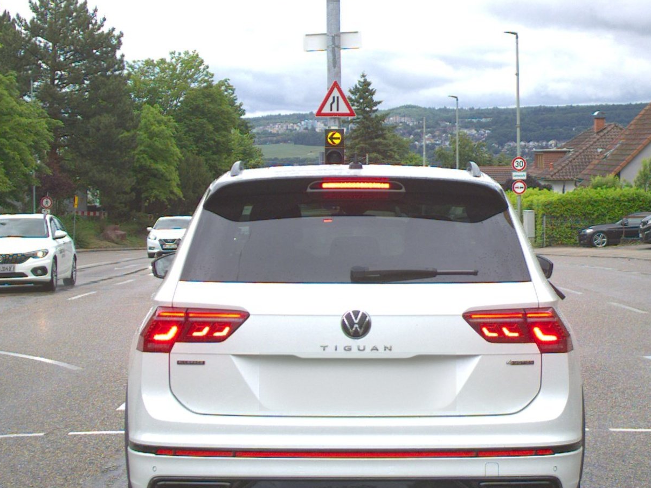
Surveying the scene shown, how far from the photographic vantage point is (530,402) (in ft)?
22.2

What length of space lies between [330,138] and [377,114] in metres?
1.04

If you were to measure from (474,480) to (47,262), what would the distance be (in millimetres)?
28704

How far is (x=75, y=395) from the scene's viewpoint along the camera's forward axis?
14839 mm

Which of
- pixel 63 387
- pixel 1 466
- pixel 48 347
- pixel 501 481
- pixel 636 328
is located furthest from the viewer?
pixel 636 328

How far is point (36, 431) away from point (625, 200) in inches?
2422

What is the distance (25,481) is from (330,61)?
88.2ft

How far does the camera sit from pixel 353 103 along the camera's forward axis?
36786 millimetres

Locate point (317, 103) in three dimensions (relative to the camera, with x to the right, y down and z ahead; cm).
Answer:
(-15, -279, 3677)

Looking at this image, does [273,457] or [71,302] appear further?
[71,302]

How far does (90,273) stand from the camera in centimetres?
3792

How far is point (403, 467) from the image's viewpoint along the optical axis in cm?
663

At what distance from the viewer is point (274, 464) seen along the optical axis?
6716mm

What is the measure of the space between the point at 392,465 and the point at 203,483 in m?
0.69

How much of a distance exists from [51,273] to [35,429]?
2240cm

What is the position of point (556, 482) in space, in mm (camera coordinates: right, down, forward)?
(842, 866, 6718)

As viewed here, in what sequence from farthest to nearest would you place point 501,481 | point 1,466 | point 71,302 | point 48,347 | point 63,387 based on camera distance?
point 71,302, point 48,347, point 63,387, point 1,466, point 501,481

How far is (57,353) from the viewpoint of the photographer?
19.2 meters

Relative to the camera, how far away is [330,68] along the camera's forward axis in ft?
120

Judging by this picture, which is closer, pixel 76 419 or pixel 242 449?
pixel 242 449

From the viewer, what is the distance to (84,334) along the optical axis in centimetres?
2164

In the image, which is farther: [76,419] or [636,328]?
[636,328]

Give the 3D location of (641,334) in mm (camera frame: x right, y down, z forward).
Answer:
(3665, 1041, 21305)
